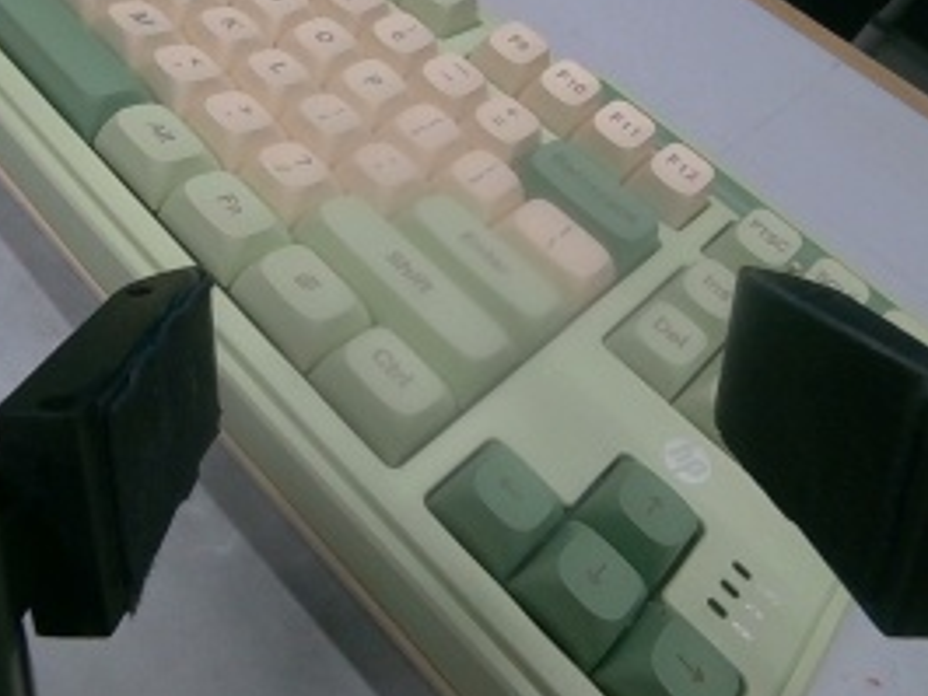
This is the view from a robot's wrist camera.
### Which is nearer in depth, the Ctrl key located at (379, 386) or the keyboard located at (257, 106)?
The Ctrl key.

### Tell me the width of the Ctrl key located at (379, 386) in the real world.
0.022 m.

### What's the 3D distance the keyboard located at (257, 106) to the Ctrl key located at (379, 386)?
0.075 m.

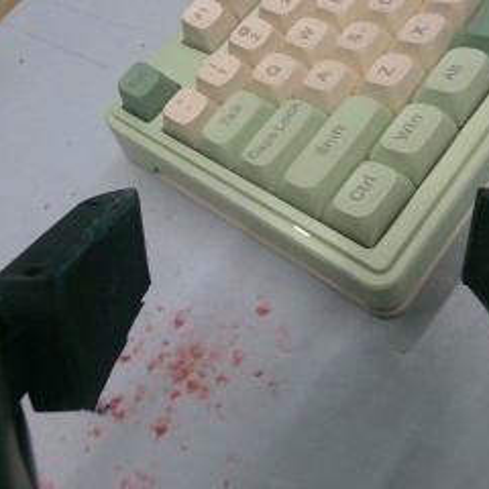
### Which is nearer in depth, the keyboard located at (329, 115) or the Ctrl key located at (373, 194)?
The Ctrl key.

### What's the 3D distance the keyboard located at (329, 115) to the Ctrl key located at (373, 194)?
0.038 m.

